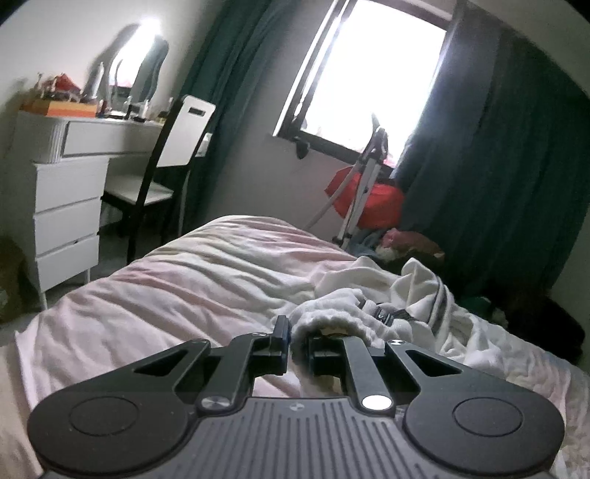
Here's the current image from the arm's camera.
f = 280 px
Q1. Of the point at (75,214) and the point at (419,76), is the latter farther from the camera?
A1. yep

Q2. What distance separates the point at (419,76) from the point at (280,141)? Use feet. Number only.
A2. 4

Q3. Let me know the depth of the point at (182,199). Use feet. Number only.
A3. 5

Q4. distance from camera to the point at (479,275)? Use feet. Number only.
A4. 5

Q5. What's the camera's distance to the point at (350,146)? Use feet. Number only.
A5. 6

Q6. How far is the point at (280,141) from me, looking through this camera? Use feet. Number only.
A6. 6

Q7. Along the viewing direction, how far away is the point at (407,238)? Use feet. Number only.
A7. 5

